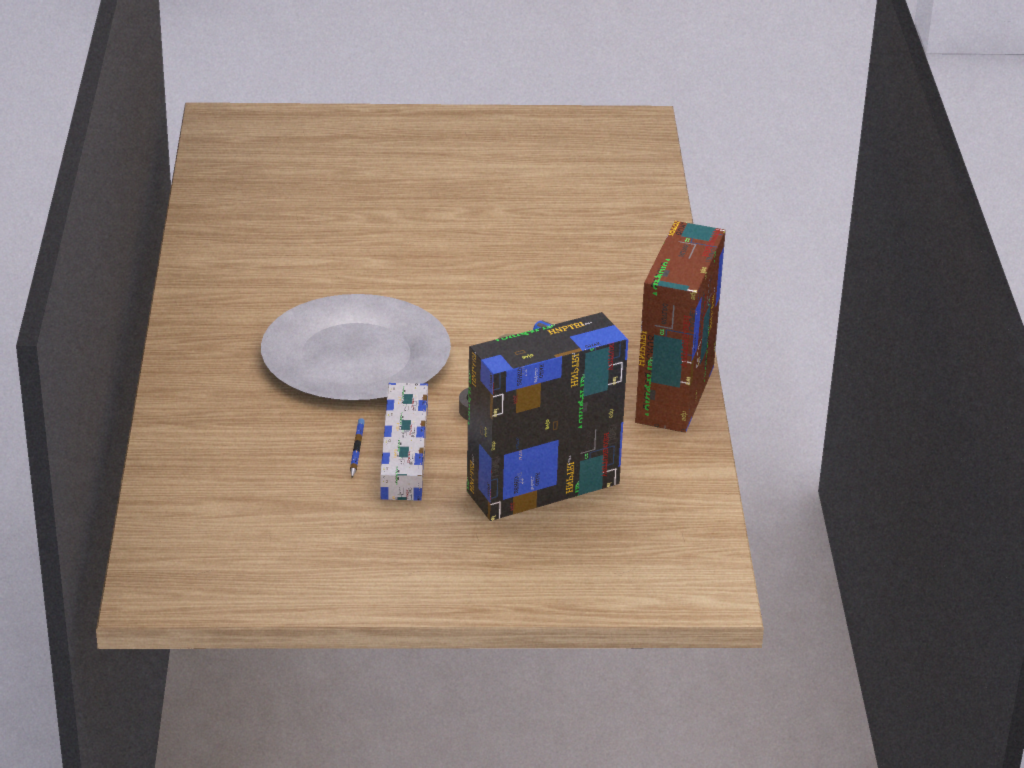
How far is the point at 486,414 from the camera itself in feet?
8.803

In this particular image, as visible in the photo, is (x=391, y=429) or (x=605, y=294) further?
(x=605, y=294)

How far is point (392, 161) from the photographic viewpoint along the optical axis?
3414 mm

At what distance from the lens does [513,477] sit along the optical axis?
273.2 cm

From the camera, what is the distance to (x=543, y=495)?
276.8 cm

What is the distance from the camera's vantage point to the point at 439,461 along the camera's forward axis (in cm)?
284.3

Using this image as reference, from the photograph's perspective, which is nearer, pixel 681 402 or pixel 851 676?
pixel 681 402

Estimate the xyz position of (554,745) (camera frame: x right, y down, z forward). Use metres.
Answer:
(0.061, 0.515, 3.489)

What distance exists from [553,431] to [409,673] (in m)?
0.981

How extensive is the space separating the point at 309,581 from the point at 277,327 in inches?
18.94

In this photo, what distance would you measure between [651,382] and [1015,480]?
1.474ft

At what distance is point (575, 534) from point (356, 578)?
10.03 inches

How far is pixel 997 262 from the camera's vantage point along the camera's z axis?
2.825 meters

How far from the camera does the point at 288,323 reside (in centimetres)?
305.0

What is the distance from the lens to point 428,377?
2956 mm

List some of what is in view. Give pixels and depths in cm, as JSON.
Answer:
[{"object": "plate", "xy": [354, 346], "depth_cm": 302.7}]

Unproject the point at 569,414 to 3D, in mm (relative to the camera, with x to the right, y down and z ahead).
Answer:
(64, 34, 2720)

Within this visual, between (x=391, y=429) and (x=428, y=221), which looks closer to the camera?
(x=391, y=429)
